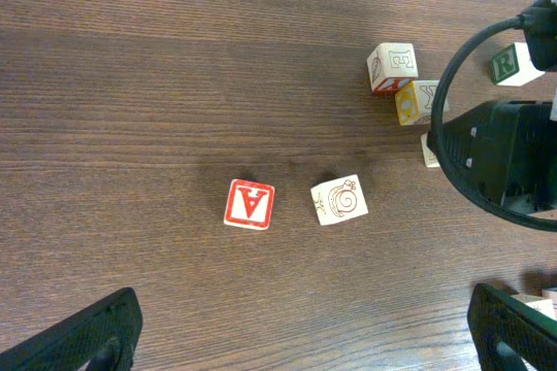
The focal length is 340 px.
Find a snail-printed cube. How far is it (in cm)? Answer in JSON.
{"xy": [337, 195], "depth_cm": 24.4}
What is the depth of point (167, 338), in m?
0.229
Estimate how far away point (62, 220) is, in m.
0.225
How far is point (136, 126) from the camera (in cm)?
24.6
